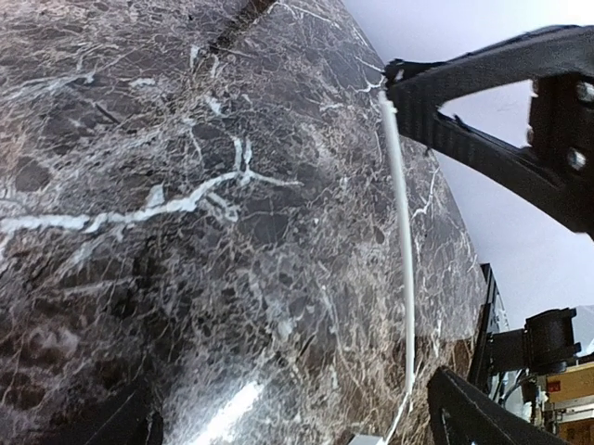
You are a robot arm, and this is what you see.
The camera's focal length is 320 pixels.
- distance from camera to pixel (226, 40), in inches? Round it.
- 8 in or so.
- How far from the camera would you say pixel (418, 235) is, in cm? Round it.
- Depth: 32 cm.
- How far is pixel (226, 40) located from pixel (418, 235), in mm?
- 265 mm
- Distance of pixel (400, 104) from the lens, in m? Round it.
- About 0.09 m.
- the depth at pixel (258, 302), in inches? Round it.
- I'd say 6 in.
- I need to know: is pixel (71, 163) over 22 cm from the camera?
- nope
